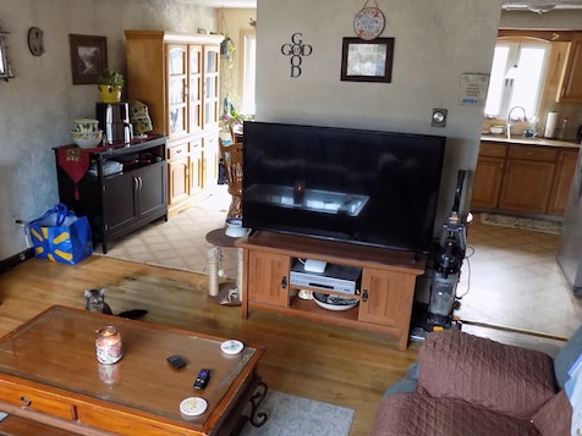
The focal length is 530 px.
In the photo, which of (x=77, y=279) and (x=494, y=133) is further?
(x=494, y=133)

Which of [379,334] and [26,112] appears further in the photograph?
[26,112]

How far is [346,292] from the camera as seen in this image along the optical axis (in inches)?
125

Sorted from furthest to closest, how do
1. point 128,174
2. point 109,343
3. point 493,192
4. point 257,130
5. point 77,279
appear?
point 493,192 → point 128,174 → point 77,279 → point 257,130 → point 109,343

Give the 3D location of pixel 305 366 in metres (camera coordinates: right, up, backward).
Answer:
(0.08, -0.83, -2.91)

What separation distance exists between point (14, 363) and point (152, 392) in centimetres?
62

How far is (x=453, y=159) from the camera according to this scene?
10.6ft

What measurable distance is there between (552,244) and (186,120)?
12.4 ft

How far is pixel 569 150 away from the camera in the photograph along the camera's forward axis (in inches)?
218

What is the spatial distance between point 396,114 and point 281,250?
107 cm

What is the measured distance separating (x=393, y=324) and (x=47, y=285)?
8.04 ft

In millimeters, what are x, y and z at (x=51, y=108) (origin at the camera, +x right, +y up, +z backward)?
(-1940, 892, -4250)

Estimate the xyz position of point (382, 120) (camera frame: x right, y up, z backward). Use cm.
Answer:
(55, 59, -329)

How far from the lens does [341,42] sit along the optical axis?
10.6 feet

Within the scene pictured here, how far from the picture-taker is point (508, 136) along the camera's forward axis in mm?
6070

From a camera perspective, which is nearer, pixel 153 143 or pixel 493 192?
pixel 153 143

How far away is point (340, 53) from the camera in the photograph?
3259mm

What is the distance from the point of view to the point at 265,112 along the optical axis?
348 centimetres

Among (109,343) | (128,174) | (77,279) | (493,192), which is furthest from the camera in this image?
(493,192)

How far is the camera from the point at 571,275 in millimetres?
4169

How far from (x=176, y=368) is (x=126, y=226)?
9.07ft

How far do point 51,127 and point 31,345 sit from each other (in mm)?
2573

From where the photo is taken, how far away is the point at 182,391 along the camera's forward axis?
6.44 feet
